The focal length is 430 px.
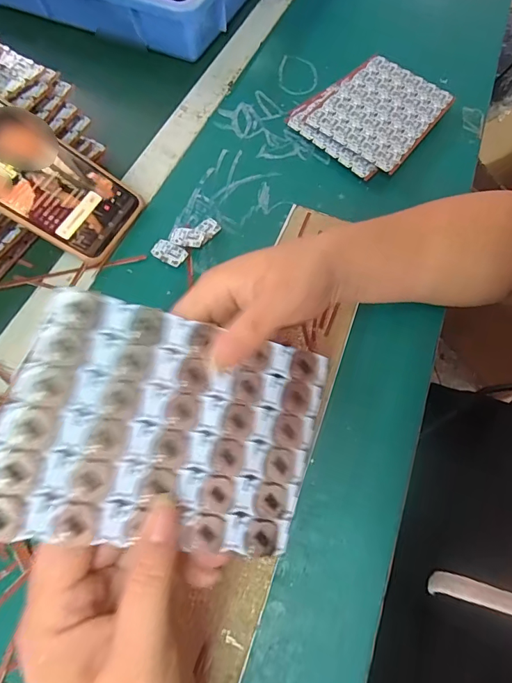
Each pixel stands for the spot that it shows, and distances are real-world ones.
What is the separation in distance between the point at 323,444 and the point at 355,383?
0.172 ft

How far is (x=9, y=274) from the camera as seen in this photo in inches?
16.45

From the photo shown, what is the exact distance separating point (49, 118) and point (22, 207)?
0.10 metres

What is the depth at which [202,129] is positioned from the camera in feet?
1.46

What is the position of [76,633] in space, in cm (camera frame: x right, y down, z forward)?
(-6.8, 11.5, 22.5)

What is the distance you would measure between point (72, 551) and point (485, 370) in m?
1.06

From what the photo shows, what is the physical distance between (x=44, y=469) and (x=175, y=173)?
0.30 m

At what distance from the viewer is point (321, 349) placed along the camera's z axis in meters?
0.35

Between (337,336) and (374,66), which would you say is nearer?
(337,336)

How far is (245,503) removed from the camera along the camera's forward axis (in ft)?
0.83

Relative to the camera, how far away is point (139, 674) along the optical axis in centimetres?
21.0

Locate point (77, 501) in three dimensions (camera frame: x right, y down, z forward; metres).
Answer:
(-0.074, 0.066, 0.229)

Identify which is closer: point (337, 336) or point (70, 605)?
point (70, 605)

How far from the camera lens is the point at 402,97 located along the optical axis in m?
0.42

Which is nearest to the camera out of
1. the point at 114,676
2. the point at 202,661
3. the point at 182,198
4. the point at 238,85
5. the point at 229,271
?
the point at 114,676

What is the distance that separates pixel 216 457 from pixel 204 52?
19.73 inches

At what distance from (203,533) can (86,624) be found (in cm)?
5.4

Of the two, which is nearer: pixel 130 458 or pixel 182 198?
pixel 130 458

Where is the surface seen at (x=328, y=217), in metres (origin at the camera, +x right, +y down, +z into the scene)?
(0.073, -0.122, 0.388)

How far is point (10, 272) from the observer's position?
0.42 meters

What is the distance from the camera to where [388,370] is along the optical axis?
1.141ft

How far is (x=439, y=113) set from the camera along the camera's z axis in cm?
41.2

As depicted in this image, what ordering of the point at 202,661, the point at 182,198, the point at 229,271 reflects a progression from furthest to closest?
the point at 182,198, the point at 202,661, the point at 229,271
